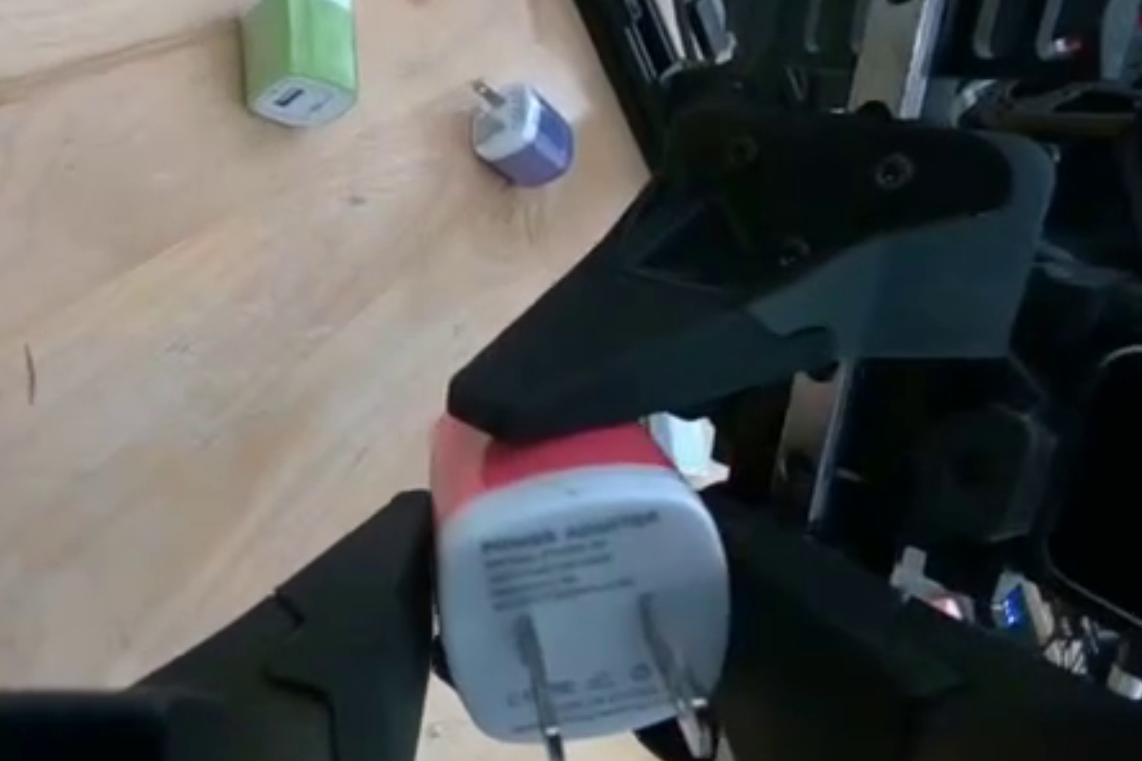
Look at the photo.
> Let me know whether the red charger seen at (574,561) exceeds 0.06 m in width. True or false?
False.
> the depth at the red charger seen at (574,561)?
Estimated at 8.5 cm.
